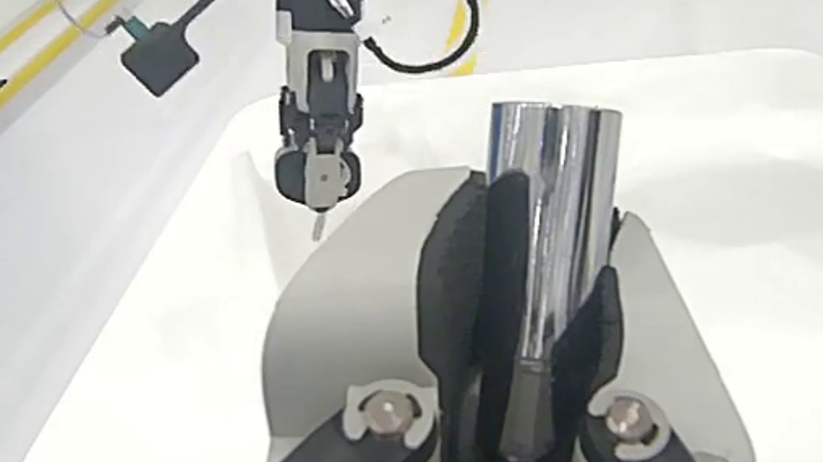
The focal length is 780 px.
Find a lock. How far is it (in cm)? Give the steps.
Location: (546, 242)
Edges: (542, 457), (557, 104)
Size in the image = sqrt((557 - 542)^2 + (457 - 104)^2) = 353 px
Physical size ≈ 4.8 cm
Distance from the camera = focal length * physical size / size in the image = 780 * 4.8 / 353 = 10.6 cm
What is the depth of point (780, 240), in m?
0.543
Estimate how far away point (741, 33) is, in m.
2.186
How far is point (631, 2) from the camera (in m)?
2.459
